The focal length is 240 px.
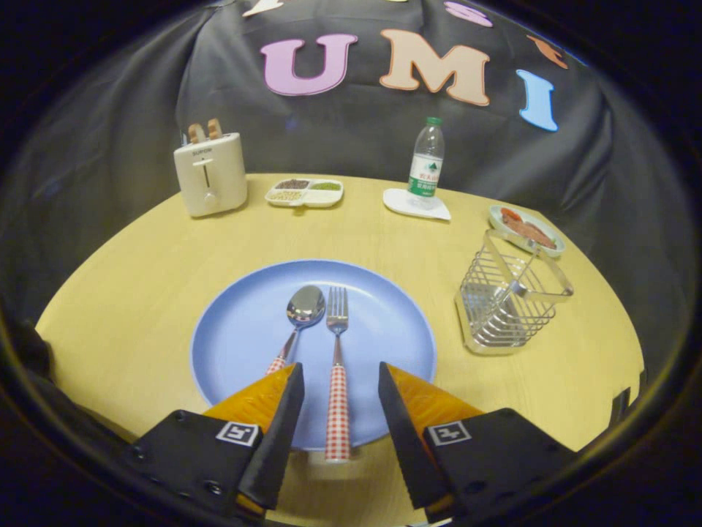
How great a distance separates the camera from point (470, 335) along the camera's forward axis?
20.2 cm

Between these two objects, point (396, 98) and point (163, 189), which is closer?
point (396, 98)

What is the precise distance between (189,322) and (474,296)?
305mm

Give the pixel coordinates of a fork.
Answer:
[336,367]

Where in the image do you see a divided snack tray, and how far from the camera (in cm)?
[306, 192], 48.0 cm

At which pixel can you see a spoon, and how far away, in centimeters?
(302, 310), 22.9 centimeters

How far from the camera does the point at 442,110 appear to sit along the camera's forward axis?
52.1 centimetres

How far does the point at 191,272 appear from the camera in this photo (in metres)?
0.278

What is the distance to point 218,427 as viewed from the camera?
0.184ft

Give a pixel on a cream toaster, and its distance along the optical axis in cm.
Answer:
[211,174], 35.3 cm

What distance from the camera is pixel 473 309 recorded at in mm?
215

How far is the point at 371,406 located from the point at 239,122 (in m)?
0.896

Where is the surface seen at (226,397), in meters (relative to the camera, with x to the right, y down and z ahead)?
(-0.097, 0.117, 0.139)

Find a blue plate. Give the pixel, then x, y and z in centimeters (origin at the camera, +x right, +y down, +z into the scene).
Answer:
(242, 330), at (-10.5, 7.3, 20.6)

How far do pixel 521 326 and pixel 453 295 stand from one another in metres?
0.103

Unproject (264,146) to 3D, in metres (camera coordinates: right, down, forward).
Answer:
(-0.282, -0.448, 0.665)

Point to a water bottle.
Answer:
[426,159]

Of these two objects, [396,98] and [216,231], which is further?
[396,98]

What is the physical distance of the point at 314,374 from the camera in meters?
0.178

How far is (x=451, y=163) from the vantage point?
0.633 metres

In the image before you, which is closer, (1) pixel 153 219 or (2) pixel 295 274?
(2) pixel 295 274

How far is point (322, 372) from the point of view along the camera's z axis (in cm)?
18.0

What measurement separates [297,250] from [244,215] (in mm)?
179
